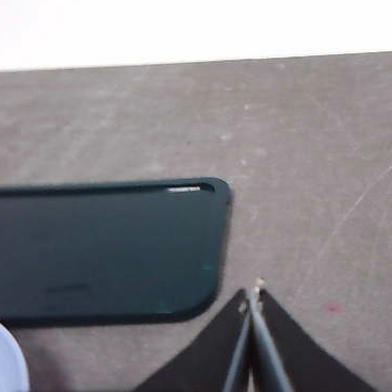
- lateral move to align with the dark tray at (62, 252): Left: 136 mm.
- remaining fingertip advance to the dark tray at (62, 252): 206 mm.
